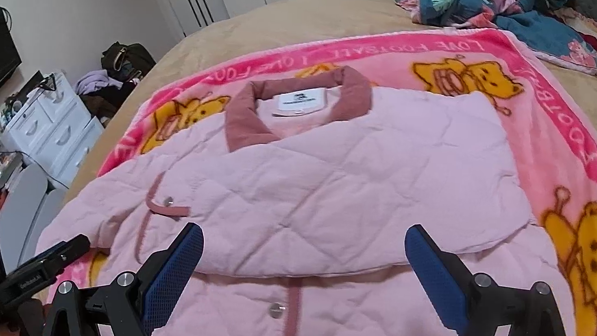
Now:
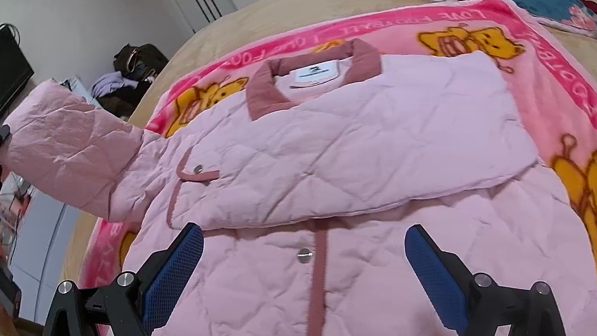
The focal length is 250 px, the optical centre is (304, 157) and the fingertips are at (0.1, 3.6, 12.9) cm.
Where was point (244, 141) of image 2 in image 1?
[218, 176]
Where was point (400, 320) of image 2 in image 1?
out of view
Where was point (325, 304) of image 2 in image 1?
out of view
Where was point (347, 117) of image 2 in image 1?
[331, 164]
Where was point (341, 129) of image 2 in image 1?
[323, 177]
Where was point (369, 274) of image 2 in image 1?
out of view
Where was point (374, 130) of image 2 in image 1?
[359, 181]
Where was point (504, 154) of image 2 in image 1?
[497, 217]
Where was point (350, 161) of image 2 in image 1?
[330, 217]
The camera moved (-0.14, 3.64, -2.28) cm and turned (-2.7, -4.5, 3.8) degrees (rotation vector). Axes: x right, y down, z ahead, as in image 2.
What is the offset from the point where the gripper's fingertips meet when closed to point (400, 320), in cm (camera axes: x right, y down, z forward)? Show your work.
In image 1: out of view, so can't triangulate
Depth by eye ≈ 15.0 cm
Right of the camera ≈ 7.3 cm
Down from the camera ≈ 12.4 cm
Offset = (right, down, depth) - fingertips = (7.3, 12.4, 15.0) - (0.1, 3.6, 12.9) = (7.2, 8.8, 2.1) cm
Would closing now pinch that exact spot? no
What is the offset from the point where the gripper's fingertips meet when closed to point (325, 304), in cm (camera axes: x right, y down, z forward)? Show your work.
In image 1: out of view, so can't triangulate
Depth by eye ≈ 18.2 cm
Right of the camera ≈ 1.8 cm
Down from the camera ≈ 12.3 cm
Offset = (right, down, depth) - fingertips = (1.8, 12.3, 18.2) - (0.1, 3.6, 12.9) = (1.7, 8.7, 5.3) cm
Would closing now pinch that exact spot? no
